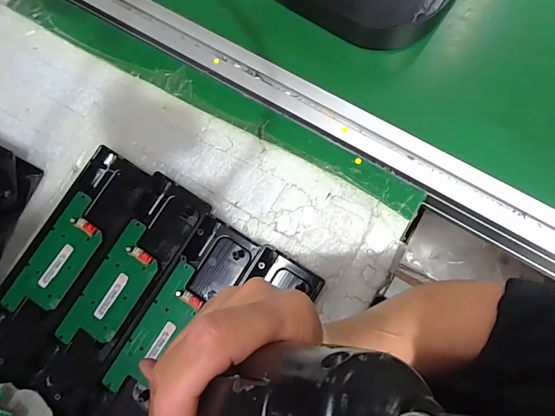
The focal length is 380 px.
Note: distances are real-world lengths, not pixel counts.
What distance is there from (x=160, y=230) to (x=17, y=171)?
15.6 cm

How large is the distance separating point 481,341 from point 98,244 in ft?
1.175

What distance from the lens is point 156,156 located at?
41.7cm

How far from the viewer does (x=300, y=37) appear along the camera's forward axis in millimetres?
438

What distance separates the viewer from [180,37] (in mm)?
461

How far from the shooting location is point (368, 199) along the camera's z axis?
38.9 centimetres

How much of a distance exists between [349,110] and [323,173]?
8.3 cm

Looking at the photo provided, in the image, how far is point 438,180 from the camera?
403mm

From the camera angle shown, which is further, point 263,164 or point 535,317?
point 263,164

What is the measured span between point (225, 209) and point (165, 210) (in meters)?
0.063

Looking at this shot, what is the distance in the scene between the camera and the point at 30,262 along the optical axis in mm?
400

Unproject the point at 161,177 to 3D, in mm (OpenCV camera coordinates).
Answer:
(-120, -32, 395)

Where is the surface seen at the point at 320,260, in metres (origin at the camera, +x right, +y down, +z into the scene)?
(0.043, 0.052, 0.381)

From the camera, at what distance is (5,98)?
0.452 metres

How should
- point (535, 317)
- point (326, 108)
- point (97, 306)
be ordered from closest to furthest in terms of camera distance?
point (535, 317) < point (97, 306) < point (326, 108)

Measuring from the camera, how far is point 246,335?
134mm

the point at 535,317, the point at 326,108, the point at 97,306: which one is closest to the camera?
the point at 535,317

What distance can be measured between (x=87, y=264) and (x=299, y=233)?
0.220 meters

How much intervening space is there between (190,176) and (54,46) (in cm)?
23.5

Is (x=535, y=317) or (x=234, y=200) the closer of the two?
(x=535, y=317)

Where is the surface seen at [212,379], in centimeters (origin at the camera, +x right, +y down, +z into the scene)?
(-2.1, 5.7, 12.8)

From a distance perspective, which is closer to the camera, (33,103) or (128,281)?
(128,281)

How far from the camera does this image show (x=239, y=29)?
44.0 centimetres
